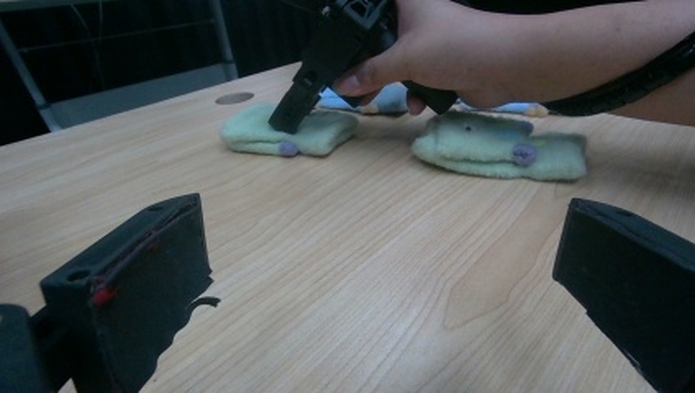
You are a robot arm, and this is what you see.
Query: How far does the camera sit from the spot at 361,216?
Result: 22.3cm
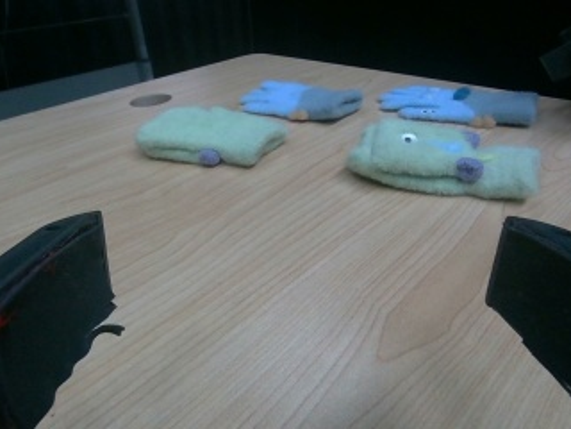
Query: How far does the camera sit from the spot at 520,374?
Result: 14.7cm
